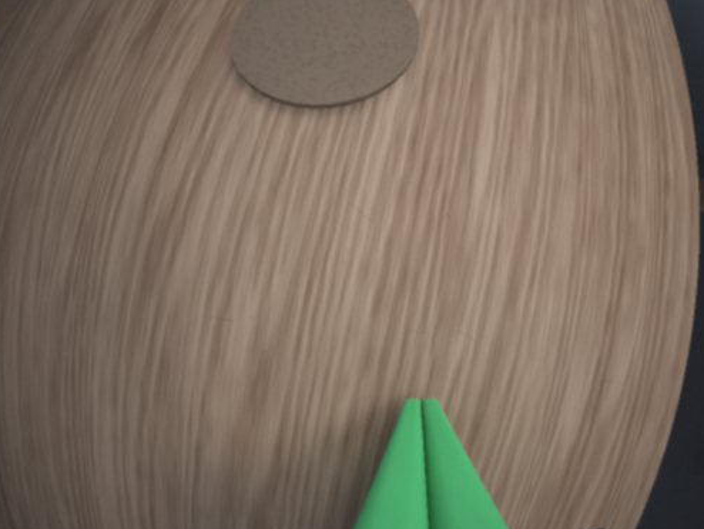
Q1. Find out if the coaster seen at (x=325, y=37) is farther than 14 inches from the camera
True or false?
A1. False

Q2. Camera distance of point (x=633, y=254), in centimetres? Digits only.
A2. 14.5

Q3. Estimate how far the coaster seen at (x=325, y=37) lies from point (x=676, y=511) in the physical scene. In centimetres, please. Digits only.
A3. 187.6

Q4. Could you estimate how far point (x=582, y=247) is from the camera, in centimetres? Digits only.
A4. 14.5

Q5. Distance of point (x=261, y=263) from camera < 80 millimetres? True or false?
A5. False

